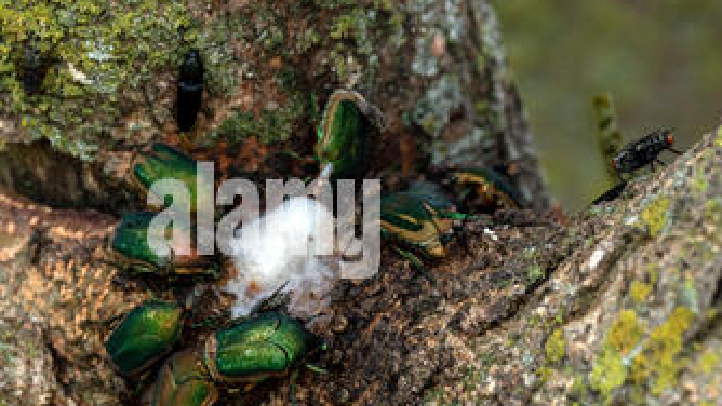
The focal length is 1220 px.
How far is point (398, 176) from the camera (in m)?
0.244
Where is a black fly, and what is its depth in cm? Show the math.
Location: (643, 152)
Edge pixels: (614, 167), (673, 139)
Size in the image = sqrt((673 - 614)^2 + (167 - 139)^2) = 65 px
True size: about 1.2 cm
Depth = focal length * true size / size in the image = 1220 * 1.2 / 65 = 22.5 cm
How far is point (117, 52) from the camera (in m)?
0.218
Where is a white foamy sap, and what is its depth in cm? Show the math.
Location: (286, 258)
Edge pixels: (241, 314), (325, 208)
Size in the image = sqrt((325 - 241)^2 + (314 - 208)^2) = 135 px
True size: about 2.5 cm
Depth = focal length * true size / size in the image = 1220 * 2.5 / 135 = 22.6 cm
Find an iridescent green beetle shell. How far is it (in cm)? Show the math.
Location: (258, 348)
Edge pixels: (206, 363), (314, 335)
Size in the image = sqrt((314 - 206)^2 + (363 - 335)^2) = 112 px
True size: about 1.9 cm
Depth = focal length * true size / size in the image = 1220 * 1.9 / 112 = 20.7 cm
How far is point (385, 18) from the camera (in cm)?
23.0
